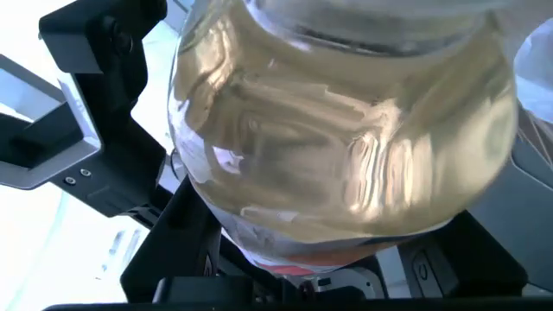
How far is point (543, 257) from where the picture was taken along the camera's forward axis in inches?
36.86

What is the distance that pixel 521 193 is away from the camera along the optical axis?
3.586 ft
